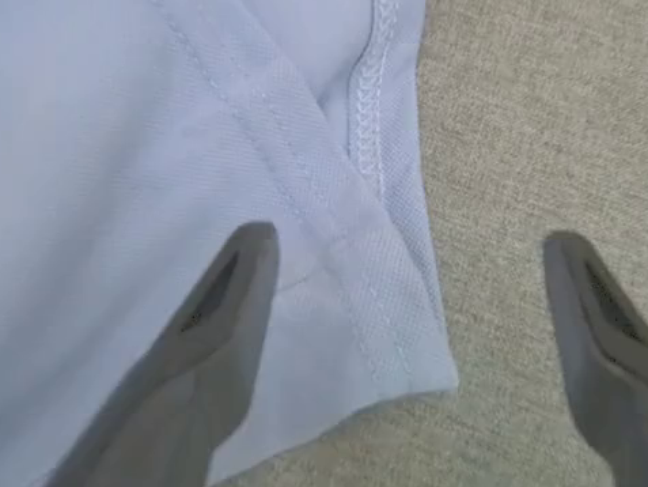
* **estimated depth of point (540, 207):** 152 millimetres
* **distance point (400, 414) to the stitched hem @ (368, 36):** 82 millimetres
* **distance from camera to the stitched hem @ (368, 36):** 145 millimetres
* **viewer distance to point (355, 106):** 148 millimetres
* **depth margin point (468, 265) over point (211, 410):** 65 millimetres
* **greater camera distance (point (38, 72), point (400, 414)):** point (400, 414)
